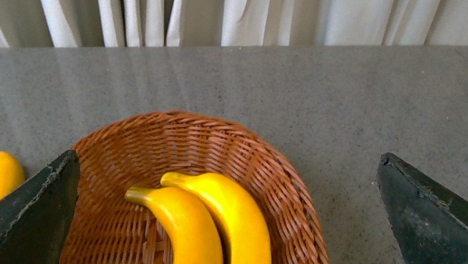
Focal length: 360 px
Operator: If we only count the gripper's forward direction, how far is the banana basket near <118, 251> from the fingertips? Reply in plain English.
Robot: Approx. 123 millimetres.
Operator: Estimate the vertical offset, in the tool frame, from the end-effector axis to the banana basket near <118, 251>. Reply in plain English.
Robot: Looks like 219 millimetres down.
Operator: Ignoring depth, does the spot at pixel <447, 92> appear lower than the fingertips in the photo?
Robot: No.
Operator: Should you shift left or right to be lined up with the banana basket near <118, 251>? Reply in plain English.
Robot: That's left.
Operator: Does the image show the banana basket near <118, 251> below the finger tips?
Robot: Yes.
